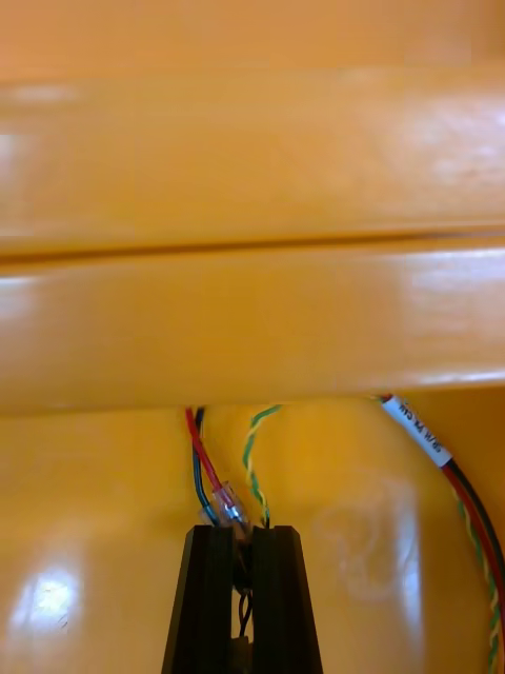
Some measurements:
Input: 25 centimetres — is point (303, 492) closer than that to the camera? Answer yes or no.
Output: Yes
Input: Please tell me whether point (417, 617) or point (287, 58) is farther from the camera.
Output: Point (417, 617)
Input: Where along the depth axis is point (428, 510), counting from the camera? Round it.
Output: ~12 centimetres
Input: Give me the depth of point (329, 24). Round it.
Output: ~10 centimetres
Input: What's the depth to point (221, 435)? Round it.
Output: ~11 centimetres
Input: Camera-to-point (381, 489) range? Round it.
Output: ~11 centimetres
